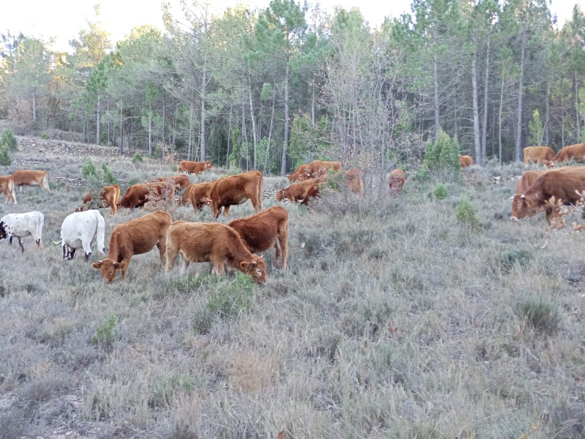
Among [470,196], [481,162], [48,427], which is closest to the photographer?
[48,427]

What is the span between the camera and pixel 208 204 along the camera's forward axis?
14.3 metres

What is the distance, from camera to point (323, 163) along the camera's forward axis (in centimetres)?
1564

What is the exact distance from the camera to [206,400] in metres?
4.12

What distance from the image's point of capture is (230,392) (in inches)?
167

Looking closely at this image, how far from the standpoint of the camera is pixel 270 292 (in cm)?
716

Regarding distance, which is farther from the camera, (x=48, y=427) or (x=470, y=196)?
(x=470, y=196)

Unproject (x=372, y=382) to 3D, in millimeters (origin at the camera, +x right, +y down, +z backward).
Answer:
(694, 1419, -4219)

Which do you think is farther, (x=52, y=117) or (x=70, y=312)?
(x=52, y=117)

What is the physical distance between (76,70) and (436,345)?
53613mm

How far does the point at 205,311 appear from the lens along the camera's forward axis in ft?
20.1

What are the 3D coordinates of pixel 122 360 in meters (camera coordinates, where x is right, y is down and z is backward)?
(-1.80, 1.49, -5.07)

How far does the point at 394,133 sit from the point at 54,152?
28.1 metres

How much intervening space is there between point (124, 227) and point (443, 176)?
11837 millimetres

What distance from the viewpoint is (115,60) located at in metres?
47.2

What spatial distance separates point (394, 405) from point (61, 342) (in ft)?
12.9

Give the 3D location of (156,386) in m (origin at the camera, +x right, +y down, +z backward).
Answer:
(-1.23, 1.51, -4.35)

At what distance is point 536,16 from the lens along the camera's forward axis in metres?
31.6

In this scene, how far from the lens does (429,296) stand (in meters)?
6.37

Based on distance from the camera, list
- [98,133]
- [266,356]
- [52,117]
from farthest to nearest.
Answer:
[52,117] > [98,133] > [266,356]

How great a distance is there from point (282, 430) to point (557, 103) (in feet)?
130

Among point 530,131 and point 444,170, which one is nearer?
point 444,170

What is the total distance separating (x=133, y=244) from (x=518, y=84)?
103 ft
